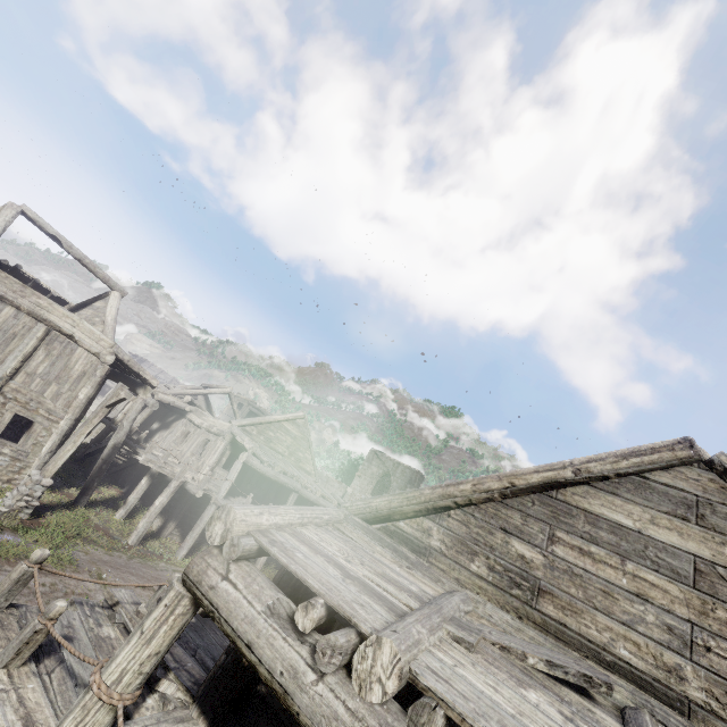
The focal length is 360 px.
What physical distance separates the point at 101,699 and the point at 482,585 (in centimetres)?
438

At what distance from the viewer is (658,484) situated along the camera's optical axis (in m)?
4.73

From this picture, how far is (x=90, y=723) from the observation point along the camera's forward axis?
340 centimetres

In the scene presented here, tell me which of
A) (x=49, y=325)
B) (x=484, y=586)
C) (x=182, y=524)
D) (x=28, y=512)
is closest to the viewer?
(x=484, y=586)

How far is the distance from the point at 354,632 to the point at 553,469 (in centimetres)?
357

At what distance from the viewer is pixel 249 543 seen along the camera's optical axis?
4.00 m

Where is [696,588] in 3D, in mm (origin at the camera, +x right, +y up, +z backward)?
(3755, -2539, -4094)

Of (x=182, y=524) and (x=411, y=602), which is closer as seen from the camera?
(x=411, y=602)

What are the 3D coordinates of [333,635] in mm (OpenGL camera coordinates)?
(-251, -2269, -3031)

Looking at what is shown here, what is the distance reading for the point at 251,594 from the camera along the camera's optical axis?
11.8ft

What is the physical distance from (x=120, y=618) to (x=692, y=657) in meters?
7.94

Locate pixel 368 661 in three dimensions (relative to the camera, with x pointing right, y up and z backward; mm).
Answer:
(41, -2390, -2914)

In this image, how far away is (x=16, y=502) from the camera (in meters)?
11.1

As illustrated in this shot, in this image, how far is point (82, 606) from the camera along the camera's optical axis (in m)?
5.94

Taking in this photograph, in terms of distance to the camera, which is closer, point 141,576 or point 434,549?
point 434,549

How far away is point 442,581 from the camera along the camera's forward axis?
4.92 meters

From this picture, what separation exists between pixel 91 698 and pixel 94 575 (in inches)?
356

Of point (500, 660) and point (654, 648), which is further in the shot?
point (654, 648)

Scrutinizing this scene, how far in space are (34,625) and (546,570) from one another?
20.2ft

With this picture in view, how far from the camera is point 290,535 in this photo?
4543 millimetres

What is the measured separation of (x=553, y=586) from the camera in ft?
15.2

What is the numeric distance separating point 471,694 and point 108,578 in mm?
11967

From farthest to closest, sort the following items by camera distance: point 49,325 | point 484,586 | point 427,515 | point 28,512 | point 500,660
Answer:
point 49,325, point 28,512, point 427,515, point 484,586, point 500,660
